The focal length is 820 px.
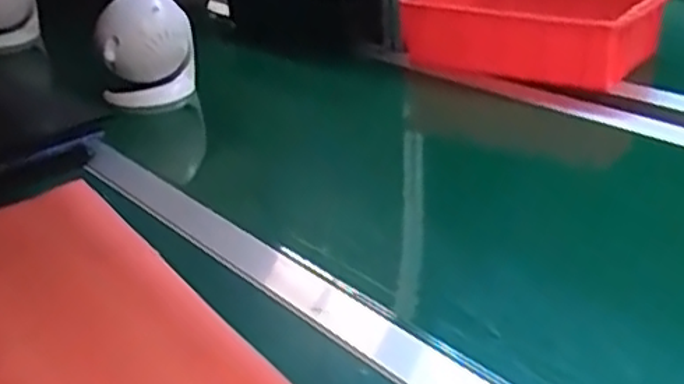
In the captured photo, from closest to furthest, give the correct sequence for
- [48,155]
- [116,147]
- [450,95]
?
[48,155]
[116,147]
[450,95]

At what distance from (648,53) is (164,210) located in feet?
2.116

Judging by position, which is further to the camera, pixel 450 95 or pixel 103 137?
pixel 450 95

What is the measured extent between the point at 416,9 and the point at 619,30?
10.77 inches

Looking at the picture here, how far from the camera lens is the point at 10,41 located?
1.270m

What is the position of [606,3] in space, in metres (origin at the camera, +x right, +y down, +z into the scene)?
(0.354, -0.252, 1.104)

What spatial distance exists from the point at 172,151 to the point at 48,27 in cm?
43.5

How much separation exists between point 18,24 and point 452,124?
2.396 ft

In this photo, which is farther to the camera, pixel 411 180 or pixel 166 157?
pixel 411 180

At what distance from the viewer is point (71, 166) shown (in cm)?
85.2

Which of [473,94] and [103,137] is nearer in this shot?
[103,137]

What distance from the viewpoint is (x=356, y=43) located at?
3.833 feet

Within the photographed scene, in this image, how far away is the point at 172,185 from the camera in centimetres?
106.8

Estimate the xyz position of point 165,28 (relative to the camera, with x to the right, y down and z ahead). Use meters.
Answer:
(-0.220, -0.204, 1.011)

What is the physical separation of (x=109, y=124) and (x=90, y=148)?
0.118 ft

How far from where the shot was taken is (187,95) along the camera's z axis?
1.056 metres

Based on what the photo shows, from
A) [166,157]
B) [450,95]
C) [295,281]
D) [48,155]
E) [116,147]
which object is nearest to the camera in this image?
[48,155]

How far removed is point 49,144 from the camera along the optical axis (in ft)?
2.712

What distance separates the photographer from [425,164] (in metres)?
1.199

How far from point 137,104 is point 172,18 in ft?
0.384

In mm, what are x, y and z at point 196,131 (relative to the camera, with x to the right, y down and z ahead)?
(-194, -80, 1078)

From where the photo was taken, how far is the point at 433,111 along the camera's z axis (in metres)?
1.167

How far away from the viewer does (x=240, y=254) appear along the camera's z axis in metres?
1.304
